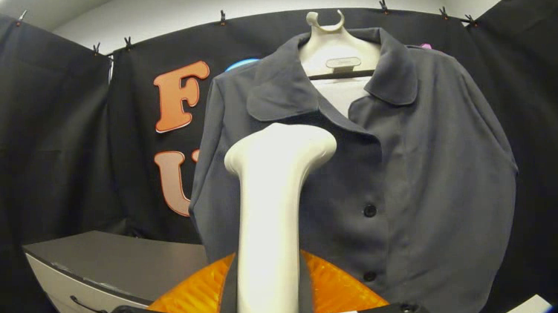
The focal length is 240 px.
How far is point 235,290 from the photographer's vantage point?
0.304 ft

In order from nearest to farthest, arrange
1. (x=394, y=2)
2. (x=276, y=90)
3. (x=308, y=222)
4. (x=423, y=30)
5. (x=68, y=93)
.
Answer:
(x=308, y=222)
(x=276, y=90)
(x=68, y=93)
(x=423, y=30)
(x=394, y=2)

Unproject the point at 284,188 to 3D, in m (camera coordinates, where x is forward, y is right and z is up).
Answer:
(0.143, 0.003, -0.021)

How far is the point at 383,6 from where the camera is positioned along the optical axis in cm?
95.9

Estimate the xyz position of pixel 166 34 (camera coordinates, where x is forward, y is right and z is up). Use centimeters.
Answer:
(106.7, -60.4, 76.7)

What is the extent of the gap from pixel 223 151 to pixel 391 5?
57.93 inches

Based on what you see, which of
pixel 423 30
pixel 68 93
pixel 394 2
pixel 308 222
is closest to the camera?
pixel 308 222

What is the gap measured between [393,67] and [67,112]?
1.202 metres

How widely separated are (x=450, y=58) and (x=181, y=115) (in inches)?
39.11

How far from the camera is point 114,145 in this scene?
1019 millimetres

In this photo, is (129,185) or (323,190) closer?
(323,190)

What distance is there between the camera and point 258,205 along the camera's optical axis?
133 millimetres

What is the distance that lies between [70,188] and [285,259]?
1.075 m

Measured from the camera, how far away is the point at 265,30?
3.210ft

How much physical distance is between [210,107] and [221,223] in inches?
7.10

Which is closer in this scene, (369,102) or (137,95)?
(369,102)

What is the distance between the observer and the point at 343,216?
26.5 centimetres

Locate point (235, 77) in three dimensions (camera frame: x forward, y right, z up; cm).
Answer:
(34.0, -6.4, 13.5)

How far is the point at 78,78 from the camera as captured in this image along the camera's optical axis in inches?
32.67

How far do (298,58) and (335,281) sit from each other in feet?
0.990

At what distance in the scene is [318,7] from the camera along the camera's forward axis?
1.072 meters

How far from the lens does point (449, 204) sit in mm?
247

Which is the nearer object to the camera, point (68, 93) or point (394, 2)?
point (68, 93)
